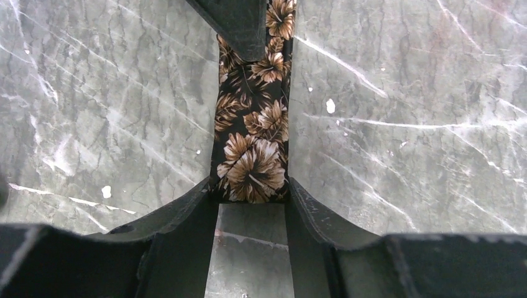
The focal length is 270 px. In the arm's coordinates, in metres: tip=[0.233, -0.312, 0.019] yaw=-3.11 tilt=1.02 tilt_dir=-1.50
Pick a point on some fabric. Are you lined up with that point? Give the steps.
Fabric: pixel (249, 178)
Going straight down, the gripper lands at: (251, 182)
Error right in the image ≈ 0.001 m
Error up in the image ≈ 0.002 m
Image right, in the arm's axes = (cos(yaw), sin(yaw)) = (cos(-3.11), sin(-3.11)) = (-1.000, -0.032)
Image up, in the arm's axes = (-sin(yaw), cos(yaw)) = (0.032, -1.000)
Move = error right × image right + error up × image up = 0.001 × (-1.000, -0.032) + 0.002 × (0.032, -1.000) = (-0.001, -0.002) m
New position = tip + move = (0.233, -0.312) + (-0.001, -0.002) = (0.232, -0.314) m
Length of the move = √((-0.001)² + (-0.002)²) = 0.002 m
Lined up (within 0.02 m)? 0.002 < 0.02, so yes
